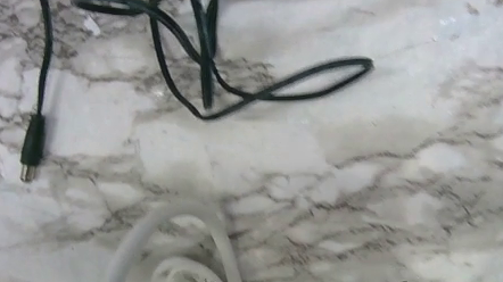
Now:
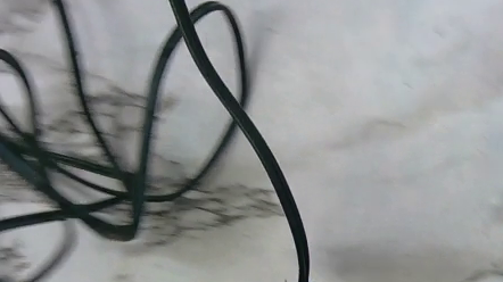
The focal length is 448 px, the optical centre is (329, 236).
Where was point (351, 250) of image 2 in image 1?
[329, 118]
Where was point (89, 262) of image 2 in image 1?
[100, 127]
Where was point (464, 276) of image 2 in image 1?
[417, 143]
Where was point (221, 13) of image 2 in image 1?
out of view
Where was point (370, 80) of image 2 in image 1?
out of view
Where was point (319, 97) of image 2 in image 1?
out of view
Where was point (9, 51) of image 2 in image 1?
out of view
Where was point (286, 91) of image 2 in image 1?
out of view
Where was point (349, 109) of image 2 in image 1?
out of view
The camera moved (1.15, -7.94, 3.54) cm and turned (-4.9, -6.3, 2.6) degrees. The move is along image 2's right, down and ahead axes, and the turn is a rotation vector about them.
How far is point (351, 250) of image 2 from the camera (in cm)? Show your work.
In image 1: (329, 118)
Lens distortion: small
Corrected for the turn = (329, 118) rotated by (4.9, 6.3, -2.6) degrees = (373, 74)
Parallax in y = 74 - 250 = -176 px
Pixels from centre = 74 - 236 = -162 px
Depth = (focal length × move down - pixels from centre × move ahead) / parallax = (448 × (-7.94) - (-162) × 3.54) / (-176) = (-3557.12 - (-573.48)) / (-176) = -2983.64 / (-176) = 17.0 cm
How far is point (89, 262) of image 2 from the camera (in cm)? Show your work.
In image 1: (100, 127)
Lens distortion: small
Corrected for the turn = (100, 127) rotated by (4.9, 6.3, -2.6) degrees = (149, 101)
Parallax in y = 101 - 262 = -161 px
Pixels from centre = 101 - 236 = -135 px
Depth = (focal length × move down - pixels from centre × move ahead) / parallax = (448 × (-7.94) - (-135) × 3.54) / (-161) = (-3557.12 - (-477.9)) / (-161) = -3079.22 / (-161) = 19.1 cm
